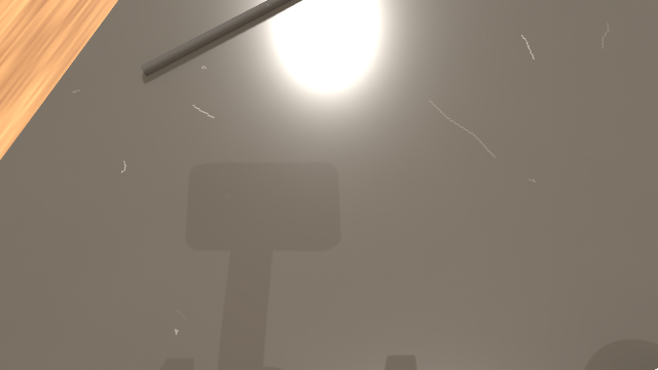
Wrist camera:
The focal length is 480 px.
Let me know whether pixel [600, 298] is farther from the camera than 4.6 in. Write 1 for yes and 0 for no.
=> 1
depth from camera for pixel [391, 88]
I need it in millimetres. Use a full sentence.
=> Pixel [391, 88] has a depth from the camera of 198 mm.
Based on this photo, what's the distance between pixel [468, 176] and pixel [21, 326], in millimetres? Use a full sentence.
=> The distance from pixel [468, 176] to pixel [21, 326] is 173 mm.
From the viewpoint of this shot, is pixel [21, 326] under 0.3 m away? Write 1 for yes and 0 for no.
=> 1
